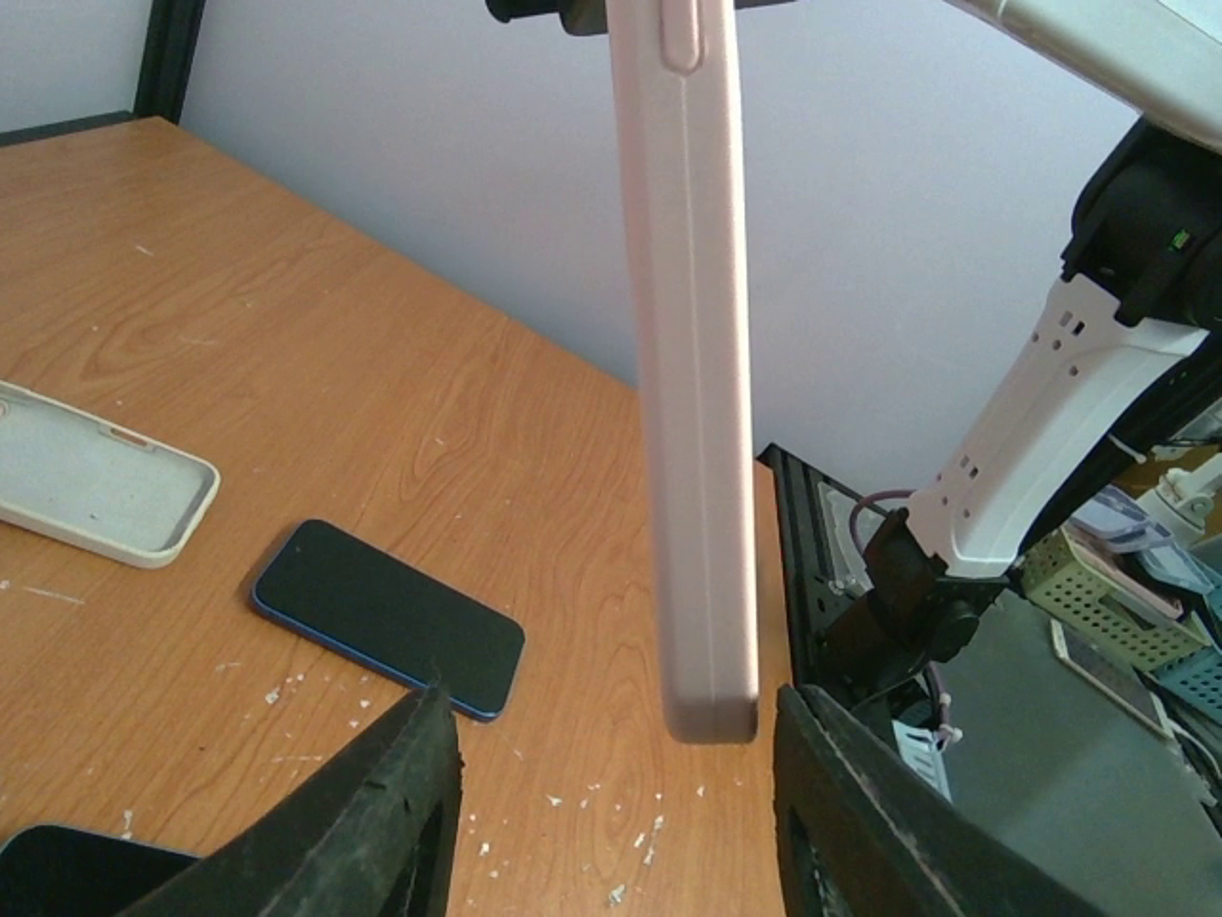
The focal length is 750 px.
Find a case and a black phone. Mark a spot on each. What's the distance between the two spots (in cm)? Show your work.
Case: at (86, 482), depth ≈ 37.8 cm
Black phone: at (337, 591), depth ≈ 40.2 cm
Gap across the image ≈ 13.4 cm
Depth gap = 40.2 − 37.8 = 2.4 cm
Distance = √(gap across the image² + depth gap²) = √(13.4² + 2.4²) = 13.6 cm
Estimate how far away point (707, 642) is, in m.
0.086
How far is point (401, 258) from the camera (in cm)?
73.3
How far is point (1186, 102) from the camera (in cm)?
29.8
